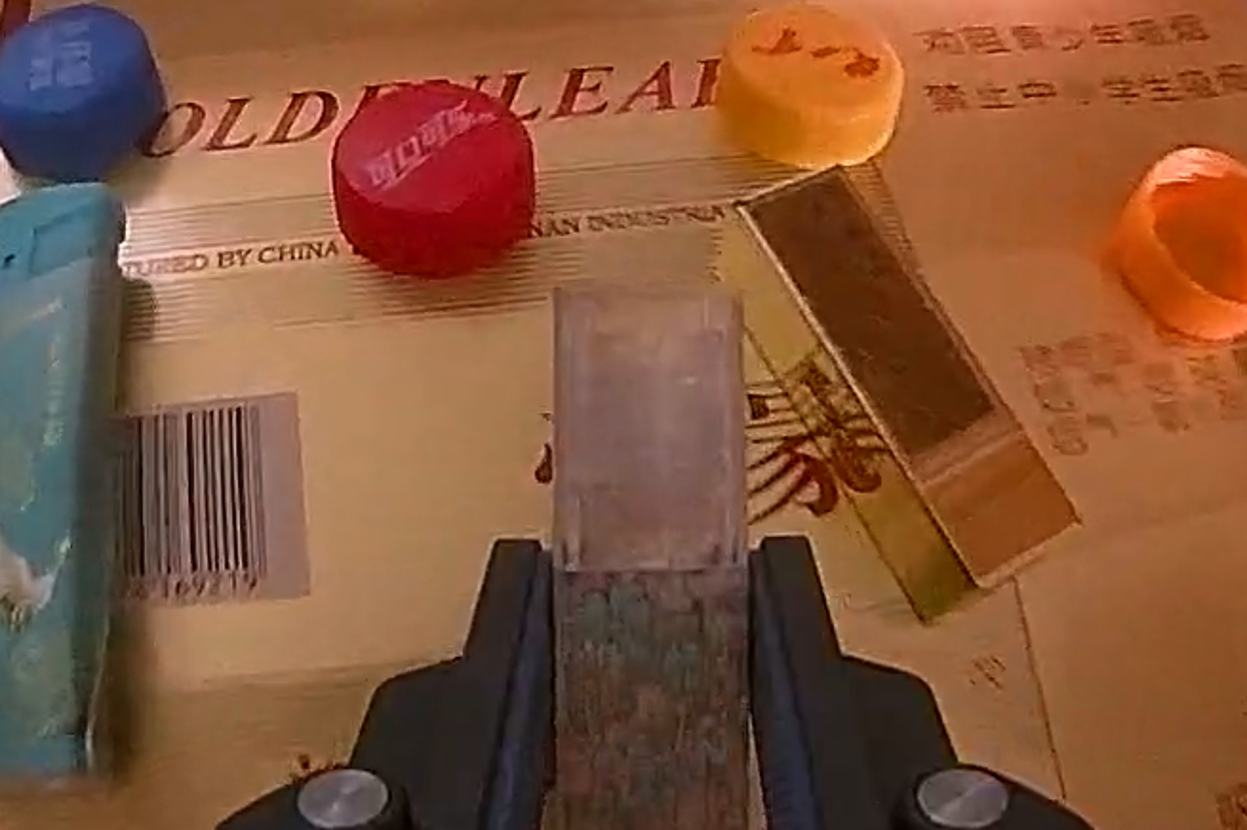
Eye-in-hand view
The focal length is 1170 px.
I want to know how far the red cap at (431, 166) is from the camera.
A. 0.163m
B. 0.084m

A

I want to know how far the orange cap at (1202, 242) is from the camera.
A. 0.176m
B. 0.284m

A

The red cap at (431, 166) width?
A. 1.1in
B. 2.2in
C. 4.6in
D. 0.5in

A

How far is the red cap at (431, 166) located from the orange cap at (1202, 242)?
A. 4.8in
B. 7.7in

A

